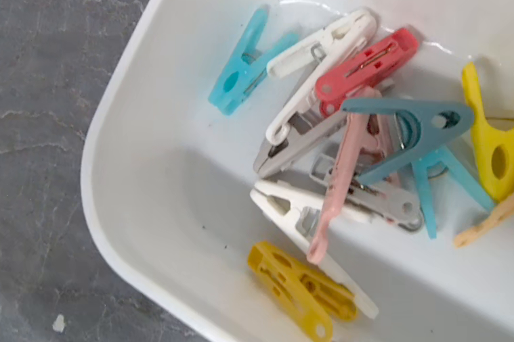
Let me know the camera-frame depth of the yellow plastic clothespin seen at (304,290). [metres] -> 0.203 metres.
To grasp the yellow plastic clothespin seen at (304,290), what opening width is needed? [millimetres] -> 24 millimetres.
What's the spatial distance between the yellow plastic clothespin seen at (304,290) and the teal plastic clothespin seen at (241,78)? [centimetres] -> 10.4 centimetres.
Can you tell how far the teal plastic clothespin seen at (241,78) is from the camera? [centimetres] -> 24.2 centimetres.
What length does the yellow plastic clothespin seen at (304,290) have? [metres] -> 0.046 metres.
